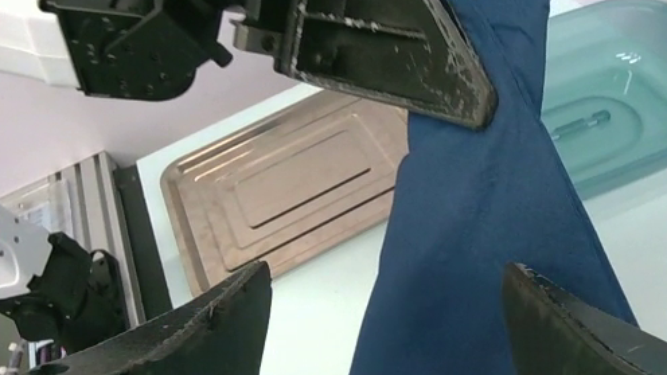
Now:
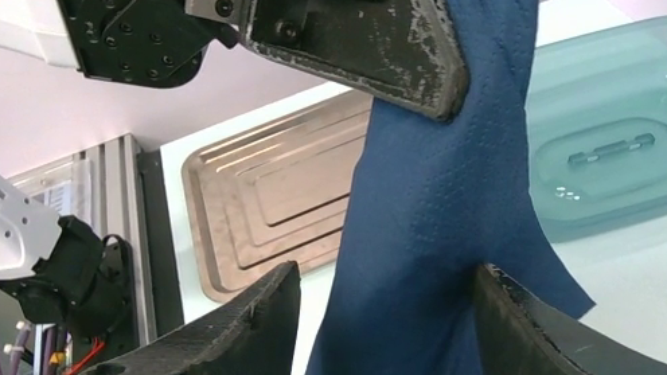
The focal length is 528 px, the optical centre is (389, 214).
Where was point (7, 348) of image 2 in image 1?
[1, 371]
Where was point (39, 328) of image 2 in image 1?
[32, 348]
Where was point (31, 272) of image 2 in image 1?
[26, 289]
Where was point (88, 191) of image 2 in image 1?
[67, 210]
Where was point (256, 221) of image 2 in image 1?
[238, 224]
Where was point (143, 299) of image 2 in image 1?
[134, 309]
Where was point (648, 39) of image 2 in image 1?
[597, 22]
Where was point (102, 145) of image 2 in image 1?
[77, 165]
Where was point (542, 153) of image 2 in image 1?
hidden
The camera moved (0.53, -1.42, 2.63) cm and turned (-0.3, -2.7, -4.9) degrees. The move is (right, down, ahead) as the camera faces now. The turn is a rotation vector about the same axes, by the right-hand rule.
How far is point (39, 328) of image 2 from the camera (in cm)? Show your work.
Match in image 1: (32, 348)
Lens distortion: small
With the camera's turn undone = (32, 348) rotated by (0.3, 2.7, 4.9) degrees = (58, 312)
Disparity in x = 58 - 39 = 19 px
Pixels from centre = 58 - 389 = -331 px
Depth = (focal length * move right - pixels from centre * move ahead) / disparity = (528 * 0.53 - (-331) * 2.63) / 19 = (279.84 - (-870.53)) / 19 = 1150.37 / 19 = 60.5 cm
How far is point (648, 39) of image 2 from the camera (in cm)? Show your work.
Match in image 1: (597, 22)
Lens distortion: small
With the camera's turn undone = (597, 22) rotated by (0.3, 2.7, 4.9) degrees = (643, 35)
Disparity in x = 643 - 648 = -5 px, too small to triangulate
Estimated depth: about 66.5 cm
